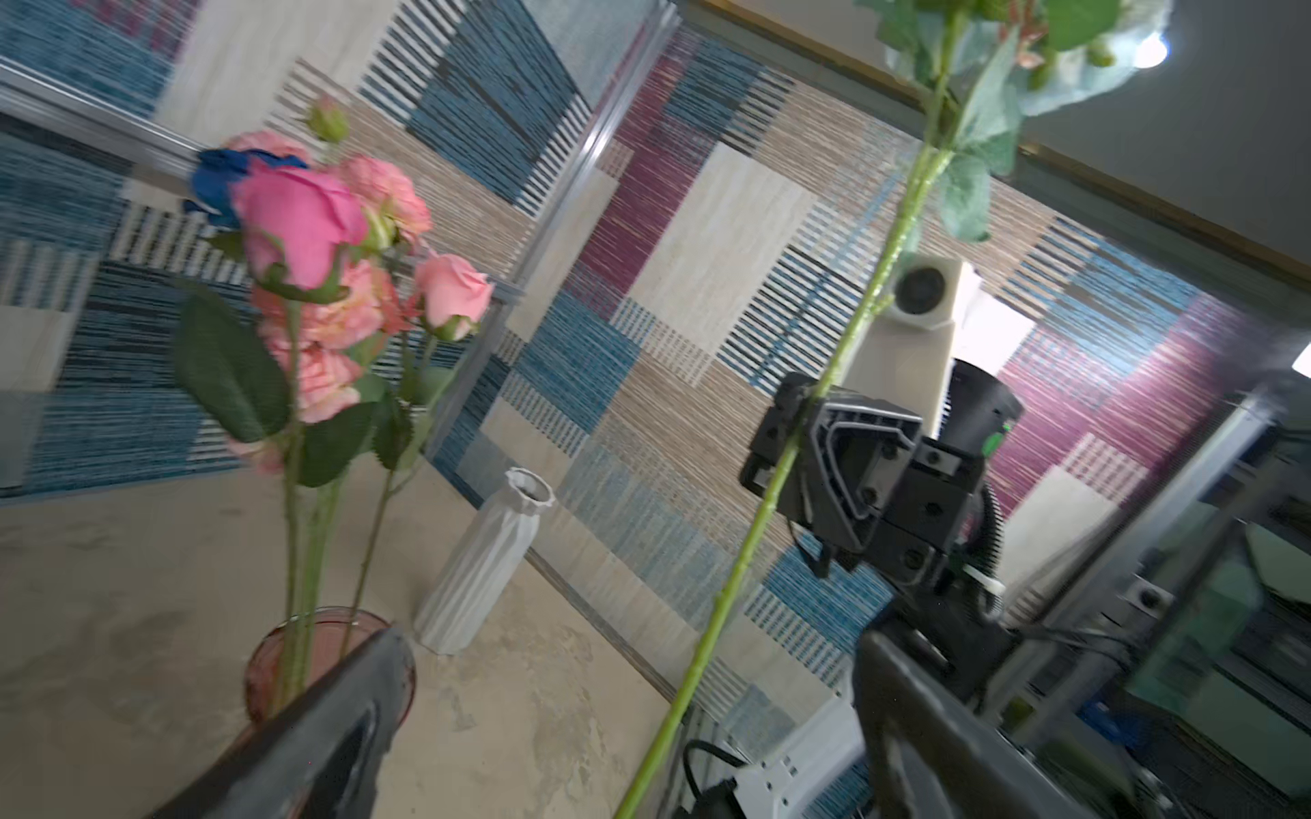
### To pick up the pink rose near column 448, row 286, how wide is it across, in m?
About 0.055 meters across.

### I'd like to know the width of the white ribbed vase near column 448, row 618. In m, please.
roughly 0.077 meters

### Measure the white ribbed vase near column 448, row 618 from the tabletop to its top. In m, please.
I'd say 0.238 meters.

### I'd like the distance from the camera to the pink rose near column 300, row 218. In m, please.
I'd say 0.213 meters.

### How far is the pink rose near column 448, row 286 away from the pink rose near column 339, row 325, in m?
My estimate is 0.089 meters.

